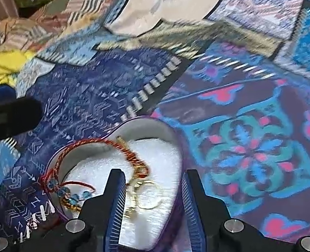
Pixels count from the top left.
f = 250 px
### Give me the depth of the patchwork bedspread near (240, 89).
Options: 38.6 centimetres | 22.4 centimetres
22.4 centimetres

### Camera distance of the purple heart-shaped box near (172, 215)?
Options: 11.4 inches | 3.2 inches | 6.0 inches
6.0 inches

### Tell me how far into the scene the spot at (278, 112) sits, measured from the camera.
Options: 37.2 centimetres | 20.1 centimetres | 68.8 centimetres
20.1 centimetres

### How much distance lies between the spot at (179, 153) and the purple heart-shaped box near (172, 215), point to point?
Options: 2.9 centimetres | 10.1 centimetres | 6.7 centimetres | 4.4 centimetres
4.4 centimetres

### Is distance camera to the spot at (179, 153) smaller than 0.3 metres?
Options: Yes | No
Yes

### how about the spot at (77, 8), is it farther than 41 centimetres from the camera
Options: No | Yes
Yes

